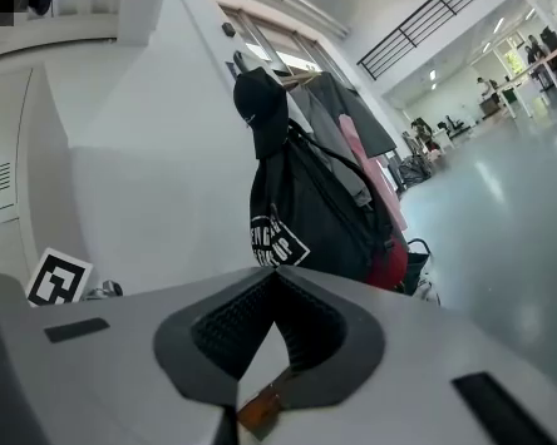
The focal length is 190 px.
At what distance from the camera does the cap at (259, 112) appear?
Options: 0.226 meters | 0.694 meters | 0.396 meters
0.396 meters
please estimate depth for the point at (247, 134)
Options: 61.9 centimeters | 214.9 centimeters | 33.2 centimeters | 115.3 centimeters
115.3 centimeters
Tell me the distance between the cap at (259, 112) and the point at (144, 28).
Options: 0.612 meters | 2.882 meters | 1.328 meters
1.328 meters
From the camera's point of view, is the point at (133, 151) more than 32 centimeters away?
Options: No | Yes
Yes
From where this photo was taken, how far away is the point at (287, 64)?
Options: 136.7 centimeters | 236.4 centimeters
236.4 centimeters
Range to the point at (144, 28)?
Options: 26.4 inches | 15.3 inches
26.4 inches
